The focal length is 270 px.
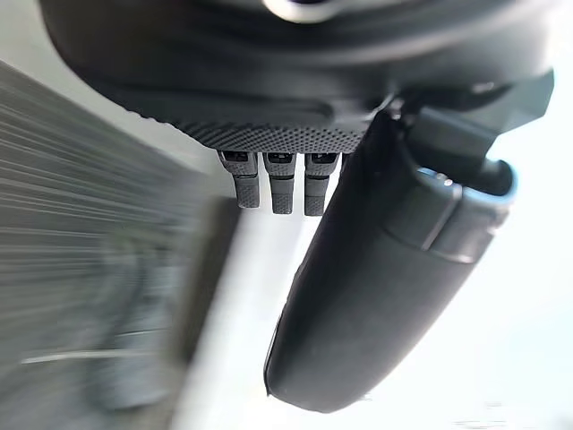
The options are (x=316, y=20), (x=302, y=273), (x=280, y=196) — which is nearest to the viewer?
(x=316, y=20)

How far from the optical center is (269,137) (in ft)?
0.242

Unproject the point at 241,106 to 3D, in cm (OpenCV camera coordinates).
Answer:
(-1.1, -2.4, 5.2)

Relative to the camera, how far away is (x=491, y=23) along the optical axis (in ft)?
0.119

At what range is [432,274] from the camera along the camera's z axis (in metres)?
0.046

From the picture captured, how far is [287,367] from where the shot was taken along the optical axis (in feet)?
0.213

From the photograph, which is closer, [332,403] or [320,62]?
[320,62]

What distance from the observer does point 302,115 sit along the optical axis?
2.11 inches

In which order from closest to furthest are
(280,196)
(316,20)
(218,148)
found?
1. (316,20)
2. (218,148)
3. (280,196)

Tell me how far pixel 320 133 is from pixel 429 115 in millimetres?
29

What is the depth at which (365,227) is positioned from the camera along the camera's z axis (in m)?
0.046

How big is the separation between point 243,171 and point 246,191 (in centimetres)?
2.8

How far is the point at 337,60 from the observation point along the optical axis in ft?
0.136

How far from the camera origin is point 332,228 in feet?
0.170

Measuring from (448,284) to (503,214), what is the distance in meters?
0.014

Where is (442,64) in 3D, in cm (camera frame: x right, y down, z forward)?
(2.2, -2.5, 4.1)

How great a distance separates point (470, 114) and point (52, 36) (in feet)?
0.223

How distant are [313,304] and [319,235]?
0.014 meters

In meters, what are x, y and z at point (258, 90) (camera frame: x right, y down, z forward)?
(-0.007, -0.025, 0.048)

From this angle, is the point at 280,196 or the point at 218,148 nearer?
the point at 218,148

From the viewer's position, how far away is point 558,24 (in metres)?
0.037

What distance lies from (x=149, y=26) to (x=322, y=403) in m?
0.084

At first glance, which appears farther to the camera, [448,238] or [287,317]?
[287,317]
